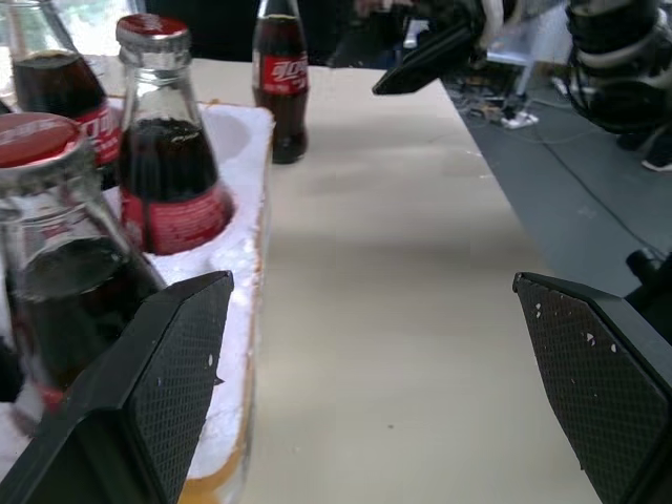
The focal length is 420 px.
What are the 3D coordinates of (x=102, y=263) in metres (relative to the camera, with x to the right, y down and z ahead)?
(-0.062, 0.002, 0.109)

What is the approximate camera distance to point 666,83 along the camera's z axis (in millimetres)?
328

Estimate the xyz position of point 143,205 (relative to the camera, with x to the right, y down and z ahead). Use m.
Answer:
(-0.085, -0.022, 0.181)

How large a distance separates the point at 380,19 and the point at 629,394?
1.021 feet

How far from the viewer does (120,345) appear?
6.5 cm

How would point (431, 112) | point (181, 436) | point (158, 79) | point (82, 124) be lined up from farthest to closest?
point (431, 112), point (82, 124), point (158, 79), point (181, 436)

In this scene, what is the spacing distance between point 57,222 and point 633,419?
0.402 feet

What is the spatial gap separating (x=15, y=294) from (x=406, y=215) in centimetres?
29.4

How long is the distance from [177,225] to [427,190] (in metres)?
0.26

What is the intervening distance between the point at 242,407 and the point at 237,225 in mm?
90

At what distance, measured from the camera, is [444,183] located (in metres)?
0.40

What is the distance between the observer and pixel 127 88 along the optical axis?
0.16 m

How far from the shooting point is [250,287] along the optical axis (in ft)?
0.55

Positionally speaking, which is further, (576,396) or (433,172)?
(433,172)

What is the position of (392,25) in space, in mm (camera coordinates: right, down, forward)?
(42, -170, 304)

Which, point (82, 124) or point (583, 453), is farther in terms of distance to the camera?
point (82, 124)

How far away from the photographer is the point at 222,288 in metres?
0.10

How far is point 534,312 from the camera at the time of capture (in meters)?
0.10

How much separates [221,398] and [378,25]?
0.29 metres

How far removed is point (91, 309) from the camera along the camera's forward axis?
110 mm

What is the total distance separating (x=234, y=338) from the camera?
0.15m

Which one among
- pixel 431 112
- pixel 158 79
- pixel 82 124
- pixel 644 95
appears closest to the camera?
pixel 158 79

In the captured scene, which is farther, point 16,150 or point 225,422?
point 225,422
